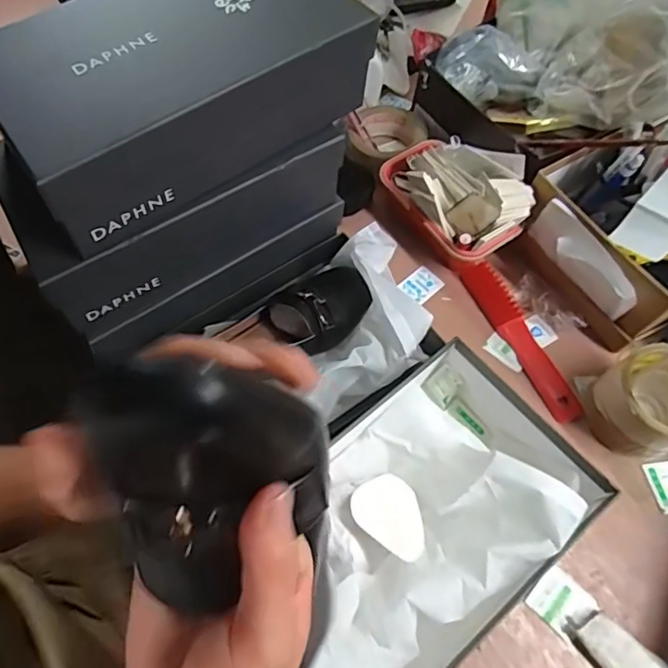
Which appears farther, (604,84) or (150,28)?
(604,84)

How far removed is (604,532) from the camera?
55.8 centimetres

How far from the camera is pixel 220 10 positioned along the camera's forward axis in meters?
0.421

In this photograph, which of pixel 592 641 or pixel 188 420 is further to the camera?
pixel 592 641

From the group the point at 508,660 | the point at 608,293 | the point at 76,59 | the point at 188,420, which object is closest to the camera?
the point at 188,420

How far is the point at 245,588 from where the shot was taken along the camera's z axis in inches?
8.01

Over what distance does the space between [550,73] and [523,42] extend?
7.7cm

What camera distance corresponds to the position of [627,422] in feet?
1.766

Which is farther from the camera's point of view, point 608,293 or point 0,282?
point 0,282

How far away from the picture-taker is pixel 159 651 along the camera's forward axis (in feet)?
0.742

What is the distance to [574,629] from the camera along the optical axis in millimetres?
518

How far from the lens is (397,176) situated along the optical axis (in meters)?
0.676

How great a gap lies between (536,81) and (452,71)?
3.82 inches

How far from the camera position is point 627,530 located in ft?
1.841

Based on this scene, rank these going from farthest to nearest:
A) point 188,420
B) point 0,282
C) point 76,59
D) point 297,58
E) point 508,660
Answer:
point 0,282, point 508,660, point 297,58, point 76,59, point 188,420

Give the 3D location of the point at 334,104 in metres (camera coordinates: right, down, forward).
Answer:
(-0.003, -0.216, 0.490)

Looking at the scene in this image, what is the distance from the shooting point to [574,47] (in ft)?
2.052

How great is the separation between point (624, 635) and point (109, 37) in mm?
640

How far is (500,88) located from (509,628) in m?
0.574

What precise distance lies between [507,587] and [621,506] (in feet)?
0.573

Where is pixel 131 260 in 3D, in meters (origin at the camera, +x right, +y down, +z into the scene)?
(-0.179, -0.066, 0.453)

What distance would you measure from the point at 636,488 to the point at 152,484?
515 mm

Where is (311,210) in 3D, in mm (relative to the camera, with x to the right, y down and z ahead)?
(-28, -134, 564)
